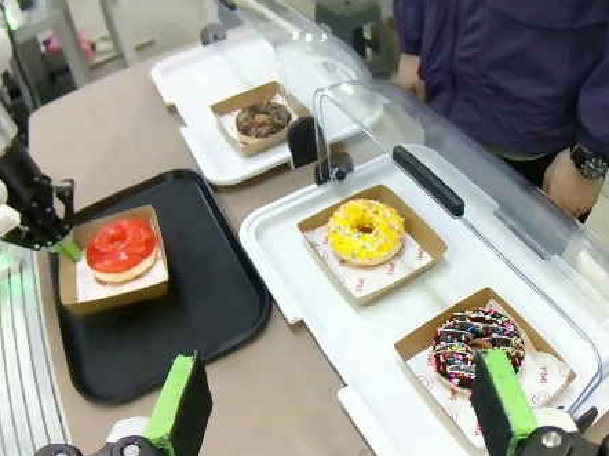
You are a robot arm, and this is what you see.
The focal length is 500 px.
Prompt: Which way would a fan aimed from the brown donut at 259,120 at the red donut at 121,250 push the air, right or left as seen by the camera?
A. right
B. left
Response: B. left

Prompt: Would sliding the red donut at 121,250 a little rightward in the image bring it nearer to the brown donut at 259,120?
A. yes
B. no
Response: A. yes

